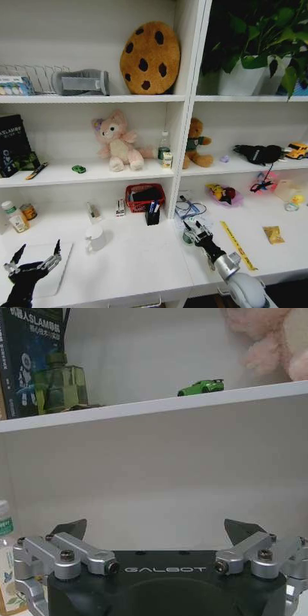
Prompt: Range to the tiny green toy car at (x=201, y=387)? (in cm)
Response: Roughly 47.8 centimeters.

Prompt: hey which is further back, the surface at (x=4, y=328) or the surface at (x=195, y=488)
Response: The surface at (x=195, y=488).

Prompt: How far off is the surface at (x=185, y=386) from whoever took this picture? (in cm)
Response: Roughly 65.1 centimeters.

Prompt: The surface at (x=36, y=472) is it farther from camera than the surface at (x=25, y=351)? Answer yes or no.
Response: Yes.

